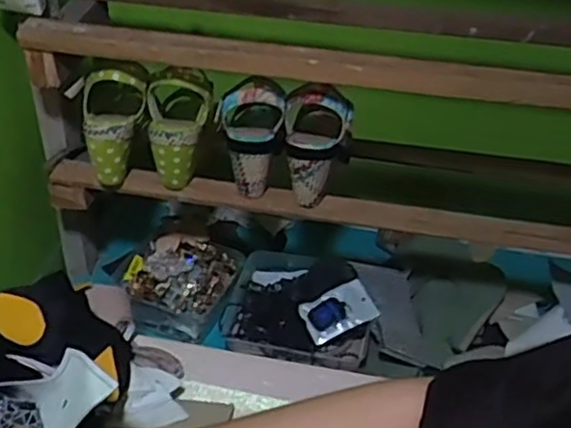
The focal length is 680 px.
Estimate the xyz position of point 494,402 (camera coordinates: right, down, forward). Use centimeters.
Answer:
(11.9, 10.7, 39.2)

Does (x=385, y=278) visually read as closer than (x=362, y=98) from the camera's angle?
No

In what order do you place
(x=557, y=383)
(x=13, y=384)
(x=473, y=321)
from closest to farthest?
(x=557, y=383)
(x=13, y=384)
(x=473, y=321)

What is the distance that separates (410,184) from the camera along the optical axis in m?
1.04

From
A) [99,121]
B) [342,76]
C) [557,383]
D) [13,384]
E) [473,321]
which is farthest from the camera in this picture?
[473,321]

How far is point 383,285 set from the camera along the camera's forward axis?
3.311ft

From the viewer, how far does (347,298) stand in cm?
96.0

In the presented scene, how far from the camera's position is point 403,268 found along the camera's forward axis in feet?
3.43

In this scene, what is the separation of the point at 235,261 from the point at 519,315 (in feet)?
1.41

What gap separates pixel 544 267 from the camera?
3.271 feet

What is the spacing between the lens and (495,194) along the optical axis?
1015mm

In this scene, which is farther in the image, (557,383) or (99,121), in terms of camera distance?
(99,121)

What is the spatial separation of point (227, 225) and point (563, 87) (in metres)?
0.64

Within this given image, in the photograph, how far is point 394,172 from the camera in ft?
3.28

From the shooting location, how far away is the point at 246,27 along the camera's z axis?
1.00m

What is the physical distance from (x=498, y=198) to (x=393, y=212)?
0.25 m

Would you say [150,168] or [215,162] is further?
[215,162]

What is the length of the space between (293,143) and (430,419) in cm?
43.0

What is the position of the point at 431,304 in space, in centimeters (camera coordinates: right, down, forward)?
(21.6, 13.4, 101.7)

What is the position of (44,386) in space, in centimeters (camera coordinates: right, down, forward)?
(-20.7, 14.8, 57.7)

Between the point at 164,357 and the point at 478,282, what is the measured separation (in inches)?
19.88

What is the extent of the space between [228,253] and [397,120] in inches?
13.09

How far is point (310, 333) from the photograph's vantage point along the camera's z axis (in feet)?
3.07
